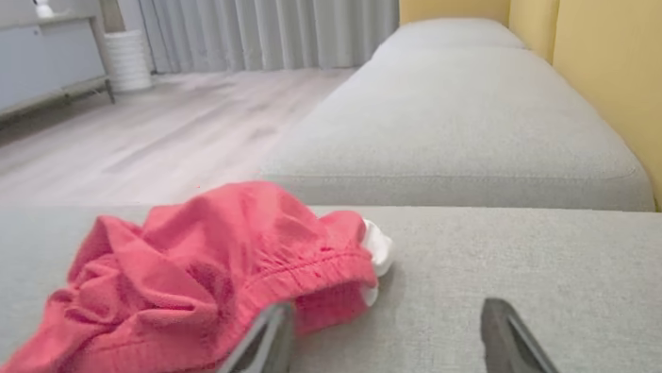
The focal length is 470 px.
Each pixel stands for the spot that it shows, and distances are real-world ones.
Measured point to point, the point at (118, 39) and the point at (546, 325) are 3.55 m apart.
The point at (661, 221) has a depth from the camera of 0.36 m.
Along the depth axis, the point at (118, 39) lies beyond the point at (418, 42) by 1.61 m.
The point at (538, 129) appears at a camera distance of 0.66 m.
Comparing the point at (363, 99) with the point at (546, 325), the nearer to the camera is the point at (546, 325).
The point at (418, 42) and the point at (363, 99) sit about 0.92 m from each other.
The photo places the point at (25, 64) at a depth of 2.54 m.
